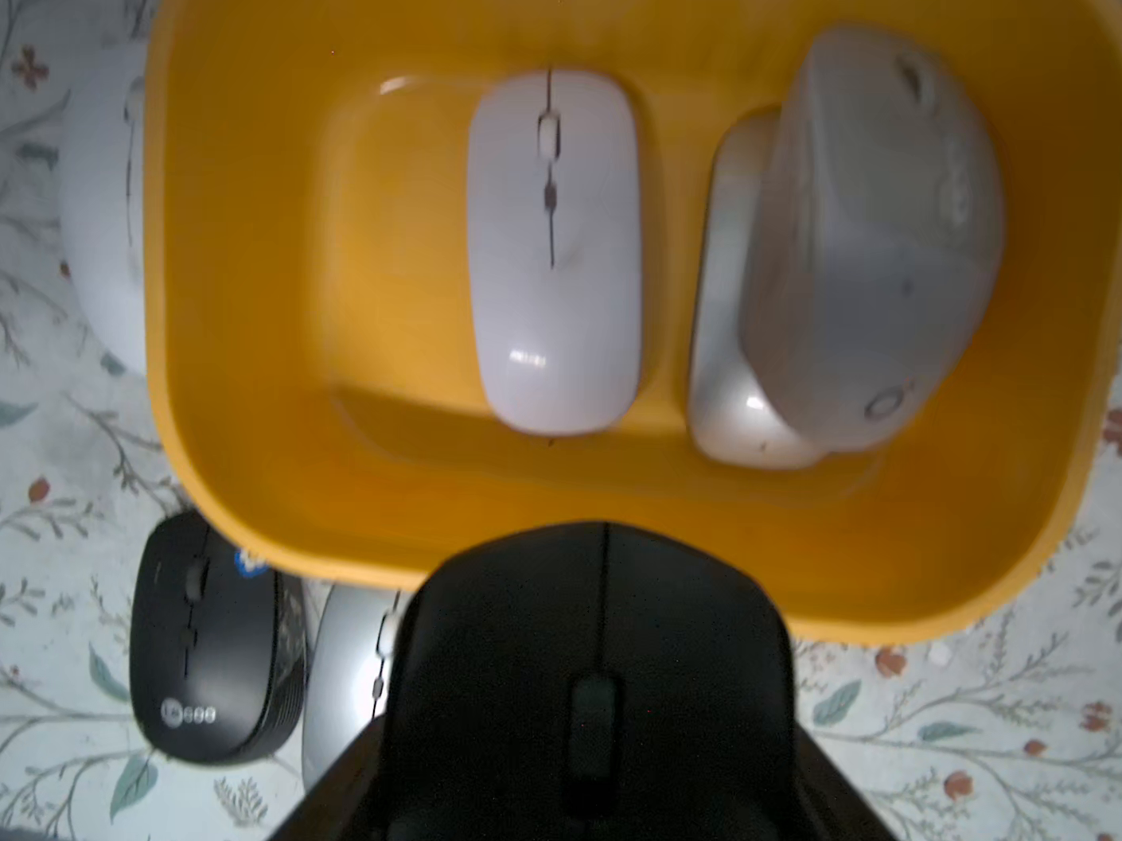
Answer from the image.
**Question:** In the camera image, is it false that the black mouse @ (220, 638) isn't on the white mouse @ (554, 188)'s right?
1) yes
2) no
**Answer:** 2

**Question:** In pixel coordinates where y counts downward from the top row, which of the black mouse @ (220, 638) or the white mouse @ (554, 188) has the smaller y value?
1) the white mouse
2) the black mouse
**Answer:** 1

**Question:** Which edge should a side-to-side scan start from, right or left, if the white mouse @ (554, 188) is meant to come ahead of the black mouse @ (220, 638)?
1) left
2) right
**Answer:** 2

